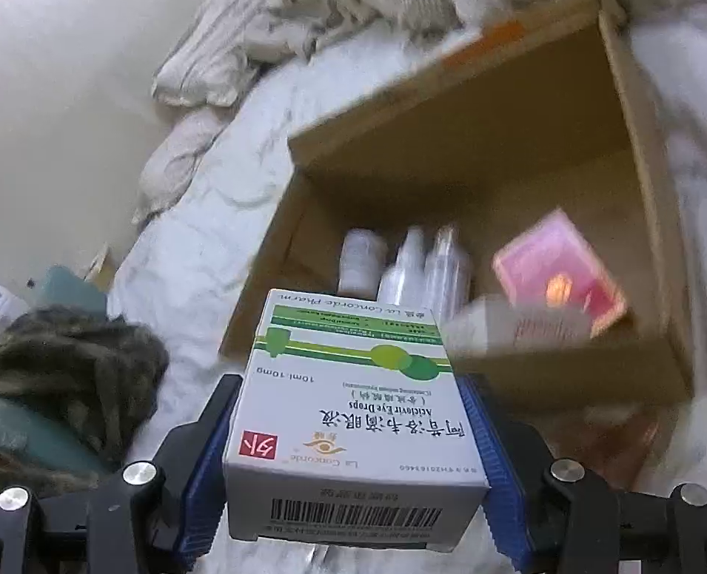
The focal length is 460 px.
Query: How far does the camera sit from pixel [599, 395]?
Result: 18.0 cm
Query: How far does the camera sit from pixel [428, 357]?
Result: 12.6 cm
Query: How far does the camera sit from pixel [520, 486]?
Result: 7.5 cm
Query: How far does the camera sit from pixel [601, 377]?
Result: 16.0 cm
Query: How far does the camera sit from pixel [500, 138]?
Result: 29.4 cm
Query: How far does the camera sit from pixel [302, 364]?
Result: 11.7 cm
